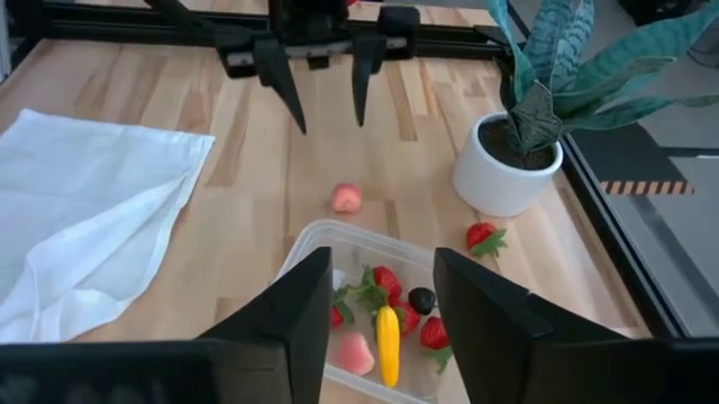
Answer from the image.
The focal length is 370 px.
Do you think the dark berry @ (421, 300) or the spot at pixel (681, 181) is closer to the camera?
dark berry @ (421, 300)

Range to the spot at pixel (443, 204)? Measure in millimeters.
421

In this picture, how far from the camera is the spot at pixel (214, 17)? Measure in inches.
22.8

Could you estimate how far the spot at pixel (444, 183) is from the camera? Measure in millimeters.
441

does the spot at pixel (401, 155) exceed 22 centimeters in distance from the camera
Yes

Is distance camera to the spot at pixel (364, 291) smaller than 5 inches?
No

